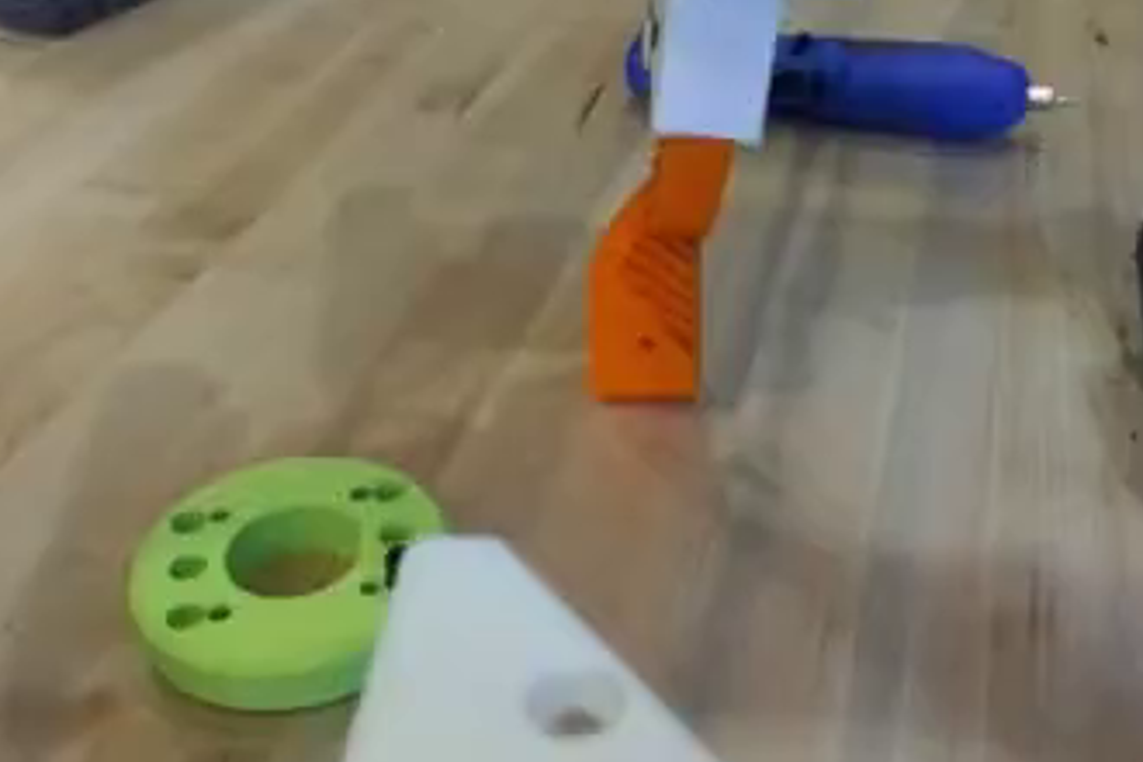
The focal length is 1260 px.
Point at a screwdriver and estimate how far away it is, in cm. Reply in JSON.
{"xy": [936, 91], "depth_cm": 63.5}
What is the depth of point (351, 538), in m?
0.383
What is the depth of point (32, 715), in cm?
33.8
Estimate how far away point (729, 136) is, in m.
0.369
